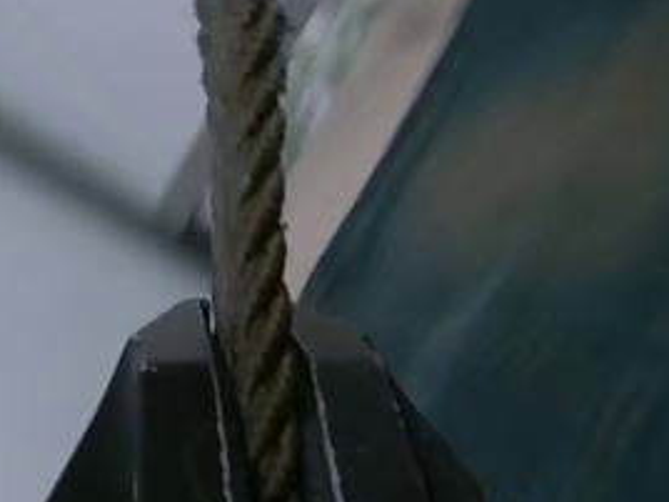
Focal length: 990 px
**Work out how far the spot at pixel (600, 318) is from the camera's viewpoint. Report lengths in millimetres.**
The depth is 277 mm.

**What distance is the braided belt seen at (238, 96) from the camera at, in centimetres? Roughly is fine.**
Depth: 7 cm.

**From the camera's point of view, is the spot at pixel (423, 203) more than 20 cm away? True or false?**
true

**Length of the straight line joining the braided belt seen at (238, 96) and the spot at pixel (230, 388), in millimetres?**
Roughly 22 mm in a straight line.

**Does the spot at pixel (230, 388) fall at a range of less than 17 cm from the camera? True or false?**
true

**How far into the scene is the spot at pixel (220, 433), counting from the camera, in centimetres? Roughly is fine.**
Roughly 7 cm from the viewpoint.

